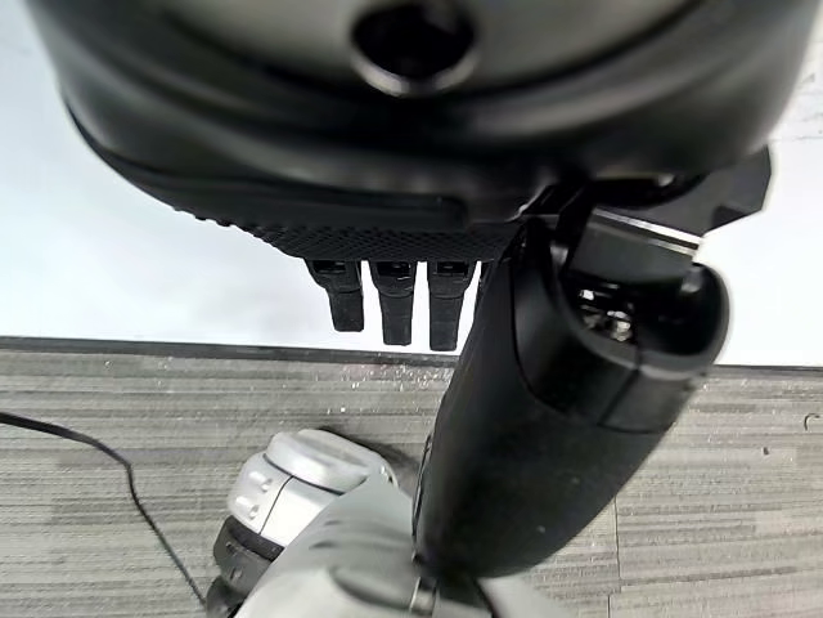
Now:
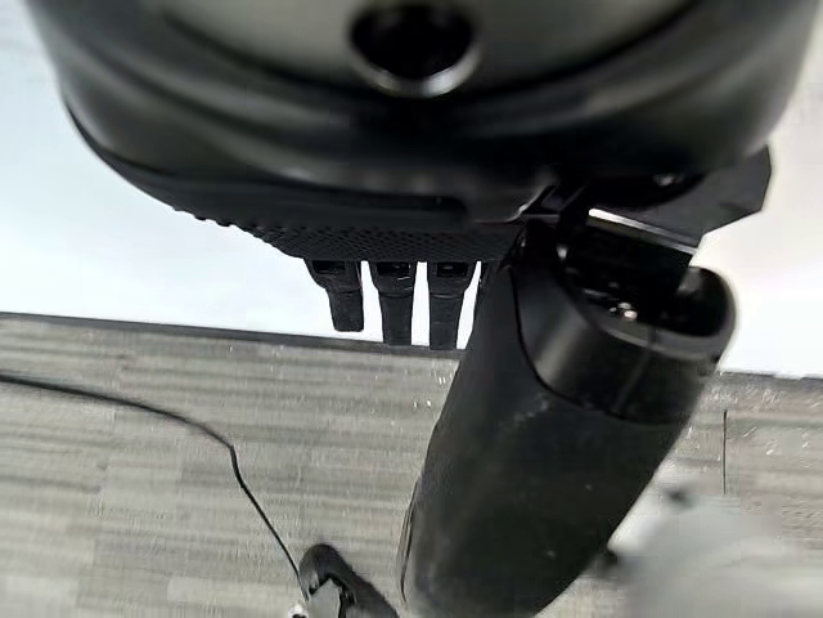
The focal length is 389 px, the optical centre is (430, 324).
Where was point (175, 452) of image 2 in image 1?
[42, 488]
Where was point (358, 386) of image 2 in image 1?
[264, 396]
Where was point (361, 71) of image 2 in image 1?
on the gripper
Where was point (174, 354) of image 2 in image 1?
[32, 374]
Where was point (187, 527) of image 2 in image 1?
[63, 573]
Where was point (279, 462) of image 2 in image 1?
[174, 488]
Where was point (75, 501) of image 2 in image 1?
out of view
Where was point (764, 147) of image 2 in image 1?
on the gripper
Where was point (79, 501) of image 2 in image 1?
out of view
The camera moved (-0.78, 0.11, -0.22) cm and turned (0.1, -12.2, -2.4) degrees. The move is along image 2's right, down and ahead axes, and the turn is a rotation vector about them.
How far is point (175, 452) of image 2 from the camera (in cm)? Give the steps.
In image 1: (42, 488)
Lens distortion: small
Without the rotation = (42, 488) rotated by (-0.1, 12.2, 2.4) degrees = (175, 450)
Disparity in y = 450 - 452 = -2 px, too small to triangulate
Depth by eye ≈ 60.7 cm
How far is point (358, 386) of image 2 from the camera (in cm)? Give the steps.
In image 1: (264, 396)
Lens distortion: small
Without the rotation = (264, 396) rotated by (-0.1, 12.2, 2.4) degrees = (352, 387)
Disparity in x = 352 - 358 = -6 px, too small to triangulate
Depth by eye ≈ 61.7 cm
